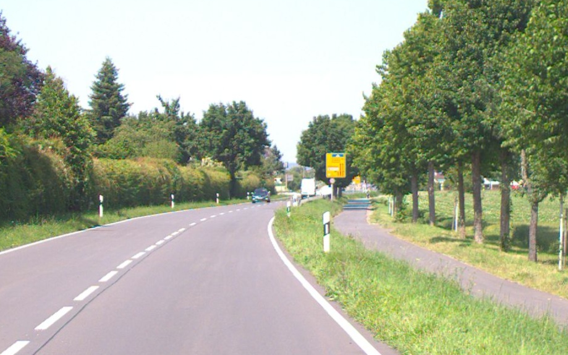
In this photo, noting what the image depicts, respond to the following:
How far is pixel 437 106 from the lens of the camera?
7564cm

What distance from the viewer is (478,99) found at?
7559 centimetres

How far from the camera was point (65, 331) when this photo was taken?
2199cm

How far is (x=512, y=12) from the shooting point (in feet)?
248

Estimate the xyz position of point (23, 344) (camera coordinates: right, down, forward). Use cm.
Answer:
(-248, 157, 2003)

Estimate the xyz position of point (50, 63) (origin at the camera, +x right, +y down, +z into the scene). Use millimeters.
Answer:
(-8785, -4271, 79599)

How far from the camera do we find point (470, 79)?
75854 millimetres

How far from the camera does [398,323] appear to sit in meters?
22.3

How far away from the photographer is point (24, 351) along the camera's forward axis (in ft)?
62.6

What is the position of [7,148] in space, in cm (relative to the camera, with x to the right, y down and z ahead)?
(-884, -93, 6762)

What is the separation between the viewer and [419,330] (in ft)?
68.0

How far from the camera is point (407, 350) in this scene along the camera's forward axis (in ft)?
64.2
